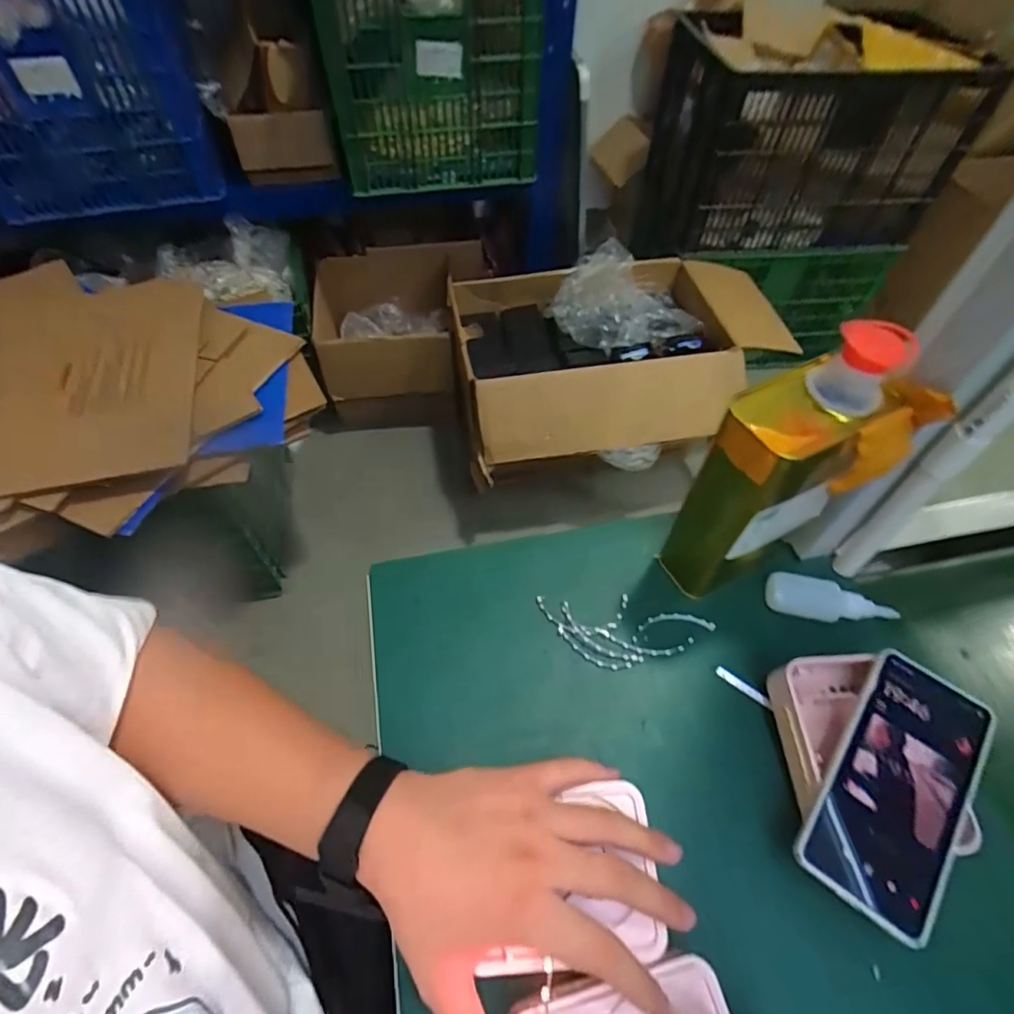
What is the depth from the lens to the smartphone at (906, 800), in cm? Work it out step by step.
Opposite edges: (932, 672), (849, 906)
Physical span parallel to the image plane ≈ 16.6 cm
Apparent span = sqrt((932 - 849)^2 + (906 - 672)^2) = 248 px
Focal length ≈ 540 px
Distance = focal length * physical span / apparent span = 540 * 16.6 / 248 = 36.1 cm
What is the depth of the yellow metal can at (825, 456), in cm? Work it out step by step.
Opposite edges: (665, 572), (934, 388)
Physical span parallel to the image plane ≈ 25.6 cm
Apparent span = sqrt((934 - 665)^2 + (572 - 388)^2) = 326 px
Distance = focal length * physical span / apparent span = 540 * 25.6 / 326 = 42.4 cm
